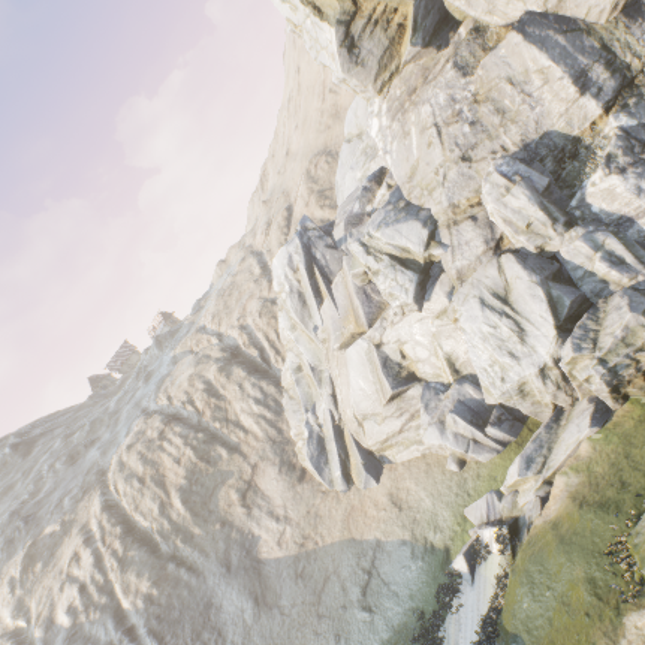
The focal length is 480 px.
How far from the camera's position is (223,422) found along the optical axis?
39.3 meters

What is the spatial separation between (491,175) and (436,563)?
1635 centimetres

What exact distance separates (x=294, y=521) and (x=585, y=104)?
25.9 meters

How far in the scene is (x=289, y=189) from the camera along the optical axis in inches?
2210

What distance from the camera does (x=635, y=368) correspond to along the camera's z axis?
14838 millimetres

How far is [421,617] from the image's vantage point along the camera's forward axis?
18.4 m

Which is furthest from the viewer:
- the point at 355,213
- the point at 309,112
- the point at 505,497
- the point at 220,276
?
the point at 220,276

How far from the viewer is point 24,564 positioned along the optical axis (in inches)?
1781

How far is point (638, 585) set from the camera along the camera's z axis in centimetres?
1104

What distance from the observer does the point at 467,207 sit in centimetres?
2203

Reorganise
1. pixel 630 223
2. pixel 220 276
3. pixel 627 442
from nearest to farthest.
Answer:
pixel 627 442 < pixel 630 223 < pixel 220 276

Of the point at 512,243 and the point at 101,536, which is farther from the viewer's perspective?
the point at 101,536

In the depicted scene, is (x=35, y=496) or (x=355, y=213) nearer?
(x=355, y=213)

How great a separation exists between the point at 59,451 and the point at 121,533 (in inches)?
1459

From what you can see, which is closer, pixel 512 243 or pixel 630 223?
pixel 630 223

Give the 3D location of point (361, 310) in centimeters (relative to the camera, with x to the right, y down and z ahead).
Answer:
(229, -61, 2741)

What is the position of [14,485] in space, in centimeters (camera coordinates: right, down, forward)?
(-4401, 2361, 6987)

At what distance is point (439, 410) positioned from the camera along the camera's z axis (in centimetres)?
2262

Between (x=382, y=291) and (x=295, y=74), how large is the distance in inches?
2053

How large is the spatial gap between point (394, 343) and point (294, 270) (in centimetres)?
995

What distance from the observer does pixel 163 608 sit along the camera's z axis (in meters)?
29.9

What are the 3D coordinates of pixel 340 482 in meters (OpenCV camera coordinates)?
(1.11, 9.50, 27.61)

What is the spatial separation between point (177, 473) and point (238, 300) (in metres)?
19.7
